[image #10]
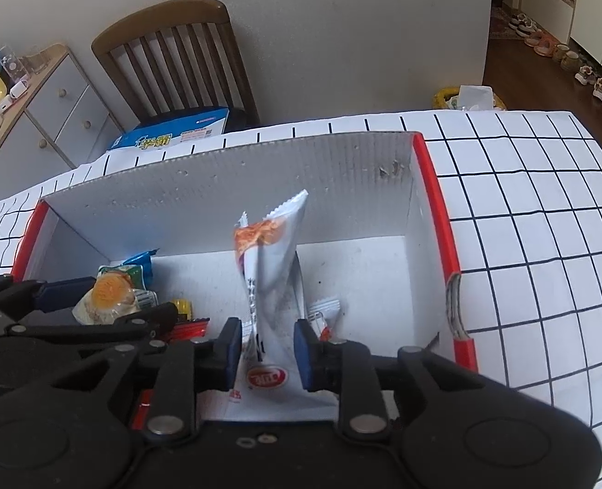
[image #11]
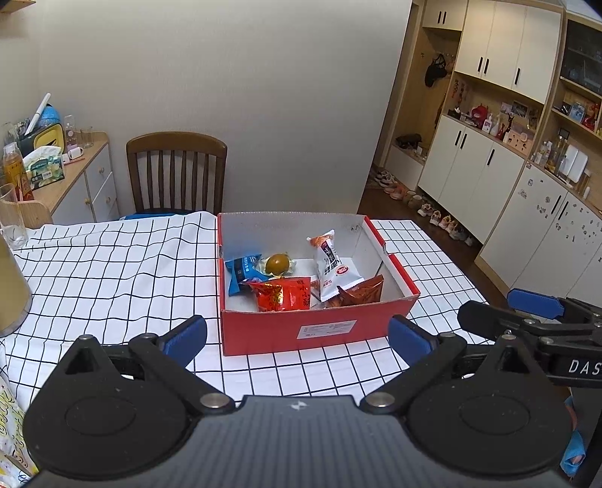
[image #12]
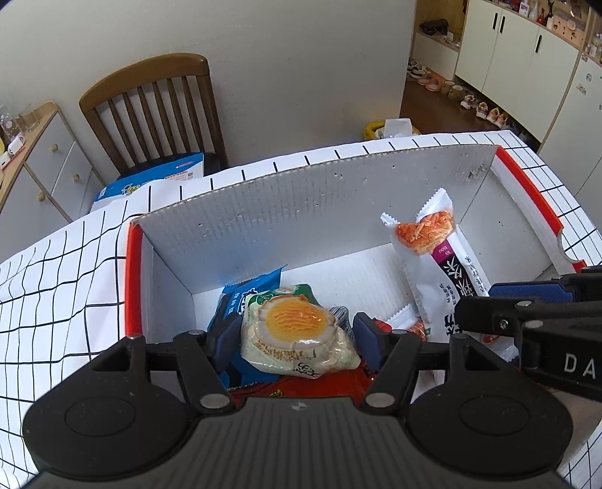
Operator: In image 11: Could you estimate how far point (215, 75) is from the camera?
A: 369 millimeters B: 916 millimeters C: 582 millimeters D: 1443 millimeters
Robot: B
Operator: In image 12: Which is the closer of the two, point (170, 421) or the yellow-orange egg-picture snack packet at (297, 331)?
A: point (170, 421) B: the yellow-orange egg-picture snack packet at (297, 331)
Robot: A
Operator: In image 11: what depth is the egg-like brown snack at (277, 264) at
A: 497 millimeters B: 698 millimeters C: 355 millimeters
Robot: A
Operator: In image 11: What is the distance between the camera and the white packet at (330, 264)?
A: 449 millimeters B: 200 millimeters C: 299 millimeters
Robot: A
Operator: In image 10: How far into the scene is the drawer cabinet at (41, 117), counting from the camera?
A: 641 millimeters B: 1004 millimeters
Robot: A
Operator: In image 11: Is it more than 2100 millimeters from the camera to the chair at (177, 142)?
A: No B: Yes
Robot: A
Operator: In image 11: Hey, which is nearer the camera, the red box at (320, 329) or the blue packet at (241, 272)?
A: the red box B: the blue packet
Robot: A
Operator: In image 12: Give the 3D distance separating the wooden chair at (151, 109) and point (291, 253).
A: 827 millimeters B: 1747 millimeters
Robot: A
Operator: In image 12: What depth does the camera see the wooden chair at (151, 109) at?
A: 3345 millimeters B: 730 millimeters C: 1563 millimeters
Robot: B
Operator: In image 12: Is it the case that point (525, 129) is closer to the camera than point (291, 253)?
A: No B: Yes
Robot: A
